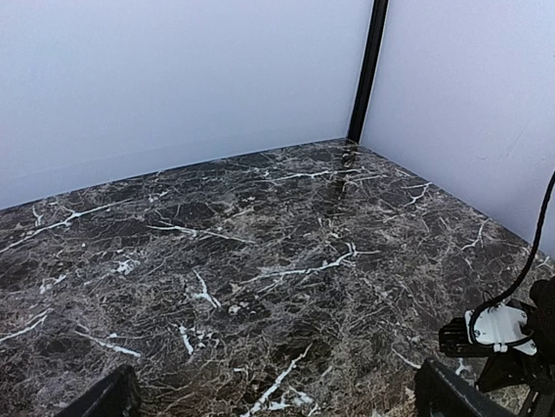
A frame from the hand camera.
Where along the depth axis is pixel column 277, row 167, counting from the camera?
about 72.0 centimetres
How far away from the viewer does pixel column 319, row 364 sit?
about 33.0 centimetres
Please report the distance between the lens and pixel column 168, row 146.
about 66.9 centimetres
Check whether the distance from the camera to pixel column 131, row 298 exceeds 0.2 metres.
yep
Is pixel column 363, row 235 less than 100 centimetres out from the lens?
yep
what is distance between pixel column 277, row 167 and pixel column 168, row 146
about 23.6 centimetres
